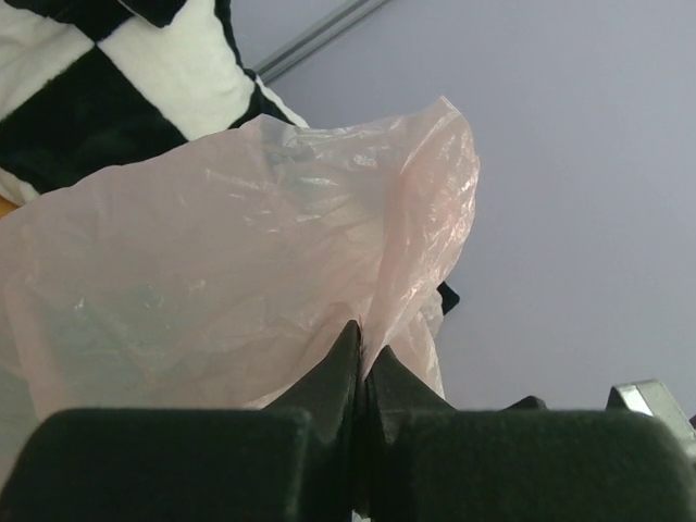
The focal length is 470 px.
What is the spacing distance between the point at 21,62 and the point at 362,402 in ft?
1.867

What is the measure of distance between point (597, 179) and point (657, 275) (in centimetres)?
16.6

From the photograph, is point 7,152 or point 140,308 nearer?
point 140,308

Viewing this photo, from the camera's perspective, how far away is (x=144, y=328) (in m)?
0.184

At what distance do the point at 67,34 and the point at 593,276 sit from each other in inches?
29.20

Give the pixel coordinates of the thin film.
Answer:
(200,250)

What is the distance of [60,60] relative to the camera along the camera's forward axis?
479 mm

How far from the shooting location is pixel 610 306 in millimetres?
700

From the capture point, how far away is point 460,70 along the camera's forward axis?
72.4cm

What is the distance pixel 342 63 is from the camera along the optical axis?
0.790 m

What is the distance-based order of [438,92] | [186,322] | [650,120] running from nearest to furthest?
1. [186,322]
2. [650,120]
3. [438,92]

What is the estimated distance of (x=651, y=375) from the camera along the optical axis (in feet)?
2.275

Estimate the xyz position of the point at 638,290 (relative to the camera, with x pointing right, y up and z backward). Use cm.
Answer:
(43.6, -4.5, -68.3)

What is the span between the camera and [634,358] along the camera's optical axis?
27.51 inches

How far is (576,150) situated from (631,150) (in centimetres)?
7.3

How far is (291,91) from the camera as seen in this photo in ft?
2.723

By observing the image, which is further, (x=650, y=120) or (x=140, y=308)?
(x=650, y=120)

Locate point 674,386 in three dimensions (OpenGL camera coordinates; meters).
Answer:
(0.497, -0.191, -0.688)
